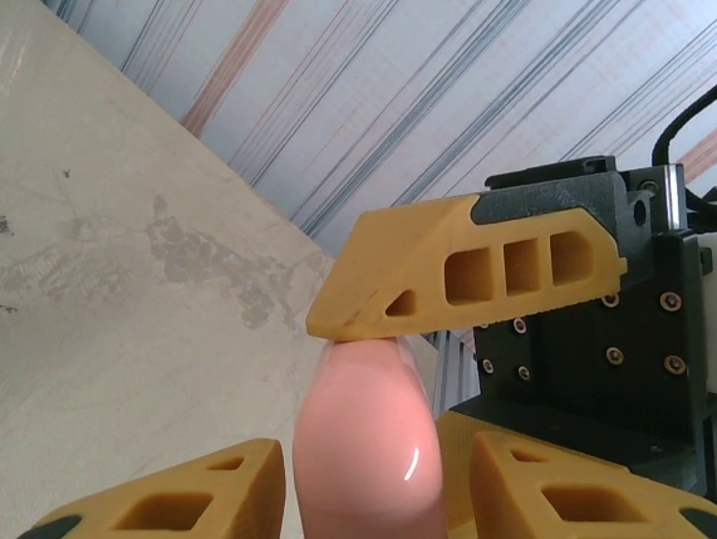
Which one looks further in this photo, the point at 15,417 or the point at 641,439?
the point at 15,417

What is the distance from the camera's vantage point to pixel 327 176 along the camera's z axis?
27.57 inches

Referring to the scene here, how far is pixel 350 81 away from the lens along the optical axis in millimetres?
642

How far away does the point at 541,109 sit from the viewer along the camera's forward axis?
612 mm

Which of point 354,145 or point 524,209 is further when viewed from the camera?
point 354,145

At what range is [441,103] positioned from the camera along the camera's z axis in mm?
632

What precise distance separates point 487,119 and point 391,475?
0.627 metres

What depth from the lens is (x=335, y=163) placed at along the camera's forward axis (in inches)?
27.20

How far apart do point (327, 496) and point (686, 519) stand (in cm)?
4.5

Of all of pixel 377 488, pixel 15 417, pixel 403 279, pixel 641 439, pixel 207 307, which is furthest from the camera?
pixel 207 307

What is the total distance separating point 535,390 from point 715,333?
0.051m

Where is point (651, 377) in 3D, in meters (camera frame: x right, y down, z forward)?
(0.075, 0.028, 0.123)

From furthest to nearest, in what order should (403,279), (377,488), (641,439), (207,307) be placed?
(207,307) > (641,439) > (403,279) > (377,488)

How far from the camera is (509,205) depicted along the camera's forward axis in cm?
9.5

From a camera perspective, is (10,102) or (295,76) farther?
(295,76)

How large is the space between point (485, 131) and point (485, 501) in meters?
0.615

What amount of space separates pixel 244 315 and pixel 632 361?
0.400m

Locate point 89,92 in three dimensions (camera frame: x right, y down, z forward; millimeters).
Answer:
(-299, -197, 549)

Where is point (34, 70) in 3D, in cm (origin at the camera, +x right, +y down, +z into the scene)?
(-33.5, -20.5, 51.1)

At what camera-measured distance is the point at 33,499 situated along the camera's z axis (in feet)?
0.881

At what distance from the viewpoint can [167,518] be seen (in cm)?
6.7

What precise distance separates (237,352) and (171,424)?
0.329 ft

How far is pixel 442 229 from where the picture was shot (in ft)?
0.301
